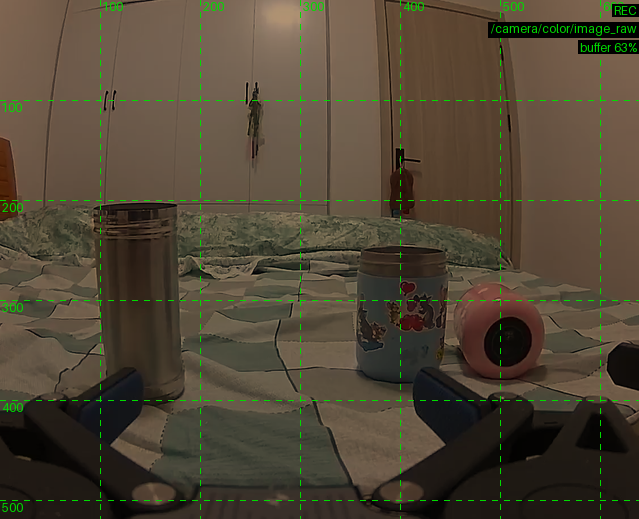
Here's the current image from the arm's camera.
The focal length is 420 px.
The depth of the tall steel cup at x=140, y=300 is 0.28 metres.
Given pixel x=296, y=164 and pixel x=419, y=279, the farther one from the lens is pixel x=296, y=164.
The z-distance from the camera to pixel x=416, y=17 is 2.37 metres.
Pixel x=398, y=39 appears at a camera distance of 2.37 metres.
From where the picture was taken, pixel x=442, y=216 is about 2.46 metres away.
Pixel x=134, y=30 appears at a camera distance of 2.22 metres.
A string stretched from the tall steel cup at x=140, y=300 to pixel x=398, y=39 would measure 2.60 metres.
